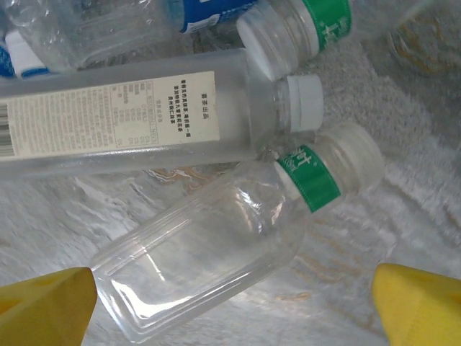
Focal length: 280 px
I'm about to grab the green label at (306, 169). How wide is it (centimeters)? 1.8
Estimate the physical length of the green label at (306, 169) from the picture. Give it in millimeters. 33
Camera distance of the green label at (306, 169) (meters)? 0.147
